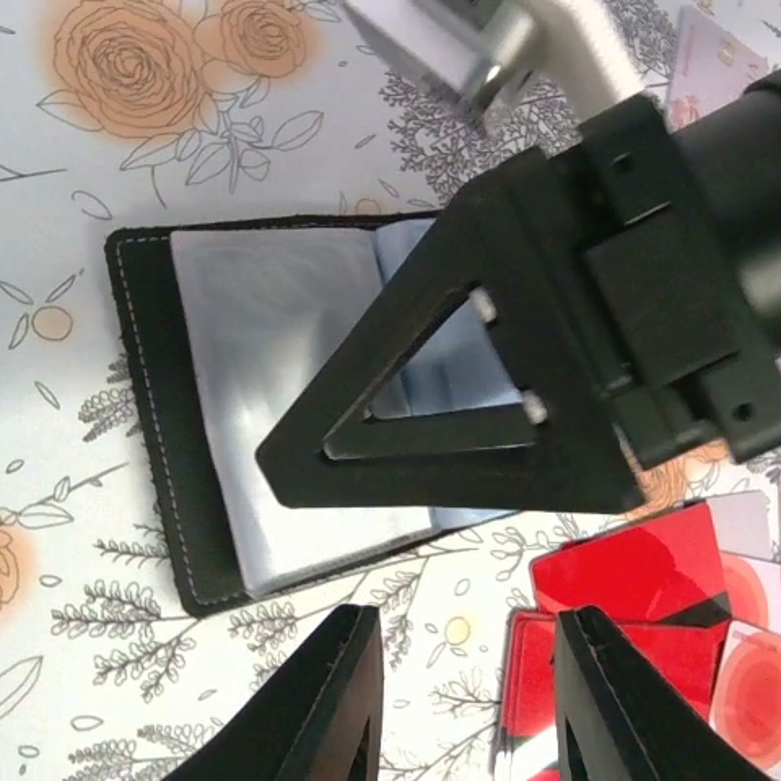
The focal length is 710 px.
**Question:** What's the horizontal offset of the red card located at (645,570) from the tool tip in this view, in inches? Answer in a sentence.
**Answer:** For the fingers to line up with the red card located at (645,570), the hand should shift 2.6 inches to the right.

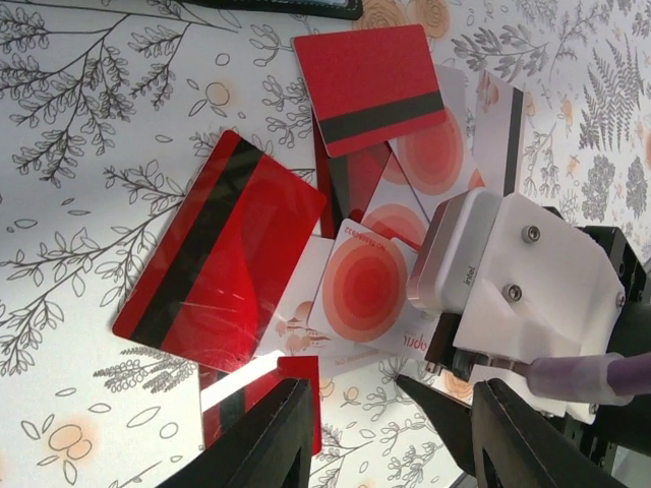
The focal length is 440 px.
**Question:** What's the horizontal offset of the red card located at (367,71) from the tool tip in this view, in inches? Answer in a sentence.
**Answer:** For the fingers to line up with the red card located at (367,71), the hand should shift 0.5 inches to the left.

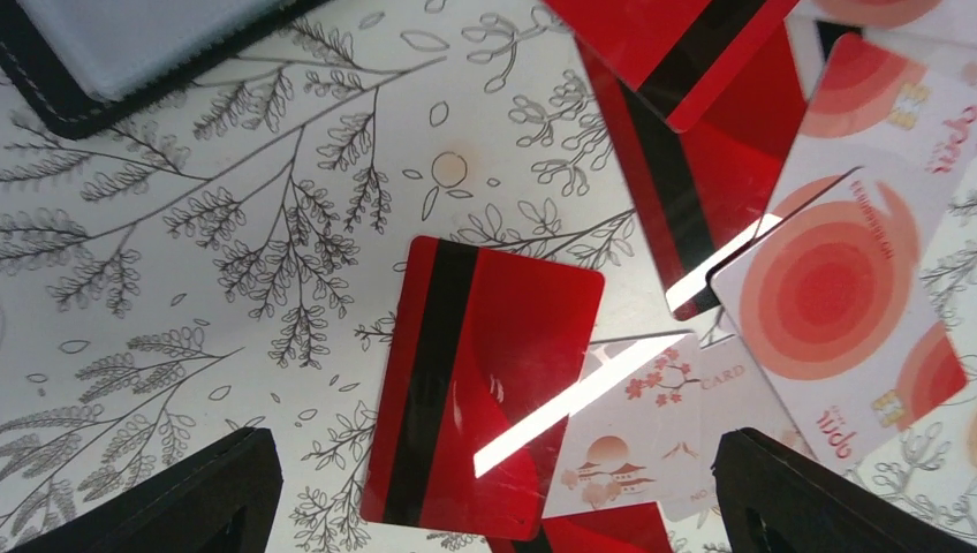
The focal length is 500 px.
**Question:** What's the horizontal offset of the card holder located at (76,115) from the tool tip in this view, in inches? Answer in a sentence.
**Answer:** For the fingers to line up with the card holder located at (76,115), the hand should shift 3.8 inches to the left.

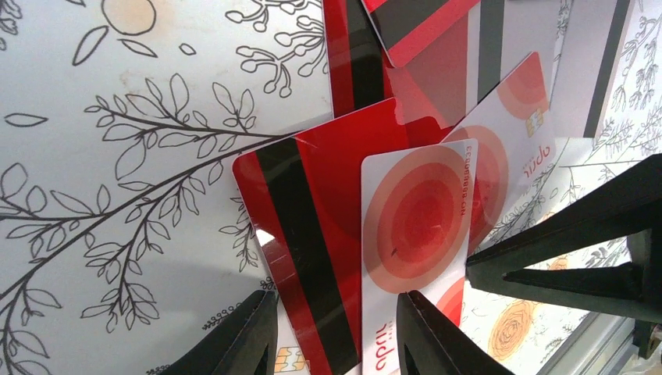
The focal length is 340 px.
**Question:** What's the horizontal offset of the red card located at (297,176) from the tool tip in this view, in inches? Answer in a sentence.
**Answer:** For the fingers to line up with the red card located at (297,176), the hand should shift 0.4 inches to the left.

